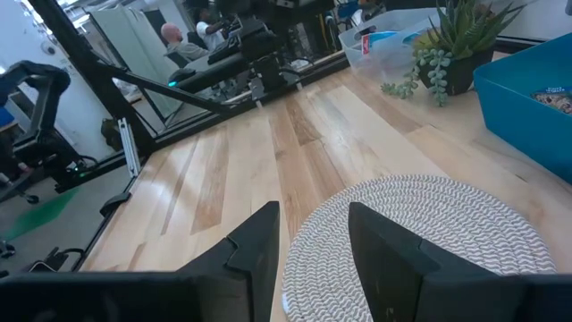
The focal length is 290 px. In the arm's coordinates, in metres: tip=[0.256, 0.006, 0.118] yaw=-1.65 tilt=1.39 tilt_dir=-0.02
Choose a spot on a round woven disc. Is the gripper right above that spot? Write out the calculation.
Round woven disc: pixel (441, 208)
Going straight down, the gripper lands: below the image
Gap right in the image: about 0.086 m
Gap up in the image: about 0.110 m
Image right, in the arm's axes = (cos(yaw), sin(yaw)) = (cos(-1.65), sin(-1.65)) = (-0.079, -0.997)
Image up, in the arm's axes = (-sin(yaw), cos(yaw)) = (0.997, -0.079)
Move = gap right * image right + gap up * image up = 0.086 * (-0.079, -0.997) + 0.110 * (0.997, -0.079) = (0.103, -0.094) m
Target = tip + move = (0.256, 0.006) + (0.103, -0.094) = (0.359, -0.088) m
Distance to move = sqrt(0.103^2 + (-0.094)^2) = 0.139 m
Lined up (within 0.02 m)? 0.139 >= 0.02, so no
